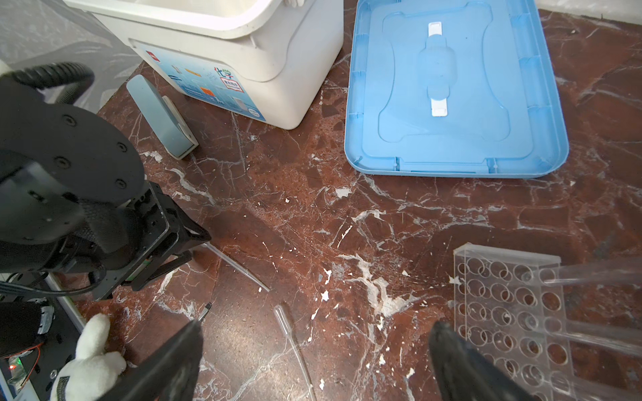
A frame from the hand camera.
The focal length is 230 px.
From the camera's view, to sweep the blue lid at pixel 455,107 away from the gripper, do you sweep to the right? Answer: yes
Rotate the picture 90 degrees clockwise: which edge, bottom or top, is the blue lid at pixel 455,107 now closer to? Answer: bottom
